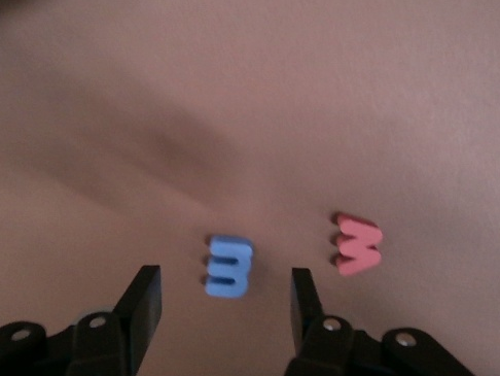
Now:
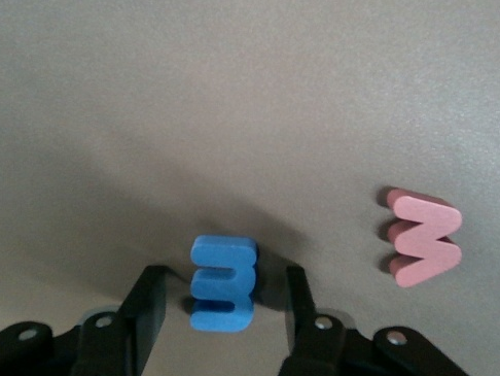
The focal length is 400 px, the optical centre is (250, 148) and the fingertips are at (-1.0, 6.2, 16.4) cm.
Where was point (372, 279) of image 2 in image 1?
[324, 268]
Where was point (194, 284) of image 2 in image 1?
[210, 267]
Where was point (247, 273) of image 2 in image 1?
[245, 262]
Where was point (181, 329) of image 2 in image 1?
[198, 294]
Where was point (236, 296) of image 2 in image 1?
[237, 275]
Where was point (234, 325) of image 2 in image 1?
[233, 292]
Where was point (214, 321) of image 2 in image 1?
[220, 290]
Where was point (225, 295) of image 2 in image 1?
[230, 274]
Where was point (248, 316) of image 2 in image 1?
[243, 288]
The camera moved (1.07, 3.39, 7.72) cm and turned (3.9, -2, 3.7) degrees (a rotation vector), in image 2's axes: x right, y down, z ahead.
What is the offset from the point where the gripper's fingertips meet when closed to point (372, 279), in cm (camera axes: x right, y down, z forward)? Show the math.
Same point in image 1: (324, 268)
Lens distortion: small
With the camera's turn undone = (324, 268) rotated by (-3.9, 2, -3.7) degrees = (349, 294)
Shift in x = 349 - 372 = -23 px
Pixels from centre = 349 - 250 = 99 px
Depth = (focal length * move right - pixels from centre * move ahead) / shift = (400 * 1.07 - 99 * 7.72) / (-23) = (428 - 764.28) / (-23) = -336.28 / (-23) = 14.6 cm
Right of the camera = (x - centre x) * depth / focal length = (372 - 250) * 14.6 / 400 = 4.5 cm
Down from the camera = (y - centre y) * depth / focal length = (279 - 148) * 14.6 / 400 = 4.8 cm
From the fingertips = (right, down, depth) - fingertips = (4.5, 4.8, 14.6) - (-1.0, 6.2, 16.4) = (5.5, -1.4, -1.8) cm
Between the fingers? no
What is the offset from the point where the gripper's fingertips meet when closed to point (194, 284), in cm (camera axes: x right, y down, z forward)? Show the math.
Same point in image 1: (210, 267)
Lens distortion: small
With the camera's turn undone = (210, 267) rotated by (-3.9, 2, -3.7) degrees = (232, 299)
Shift in x = 232 - 194 = 38 px
Pixels from centre = 232 - 250 = -18 px
Depth = (focal length * move right - pixels from centre * move ahead) / shift = (400 * 1.07 - (-18) * 7.72) / 38 = (428 - (-138.96)) / 38 = 566.96 / 38 = 14.9 cm
Right of the camera = (x - centre x) * depth / focal length = (194 - 250) * 14.9 / 400 = -2.1 cm
Down from the camera = (y - centre y) * depth / focal length = (284 - 148) * 14.9 / 400 = 5.1 cm
From the fingertips = (right, down, depth) - fingertips = (-2.1, 5.1, 14.9) - (-1.0, 6.2, 16.4) = (-1.1, -1.1, -1.5) cm
Between the fingers? maybe
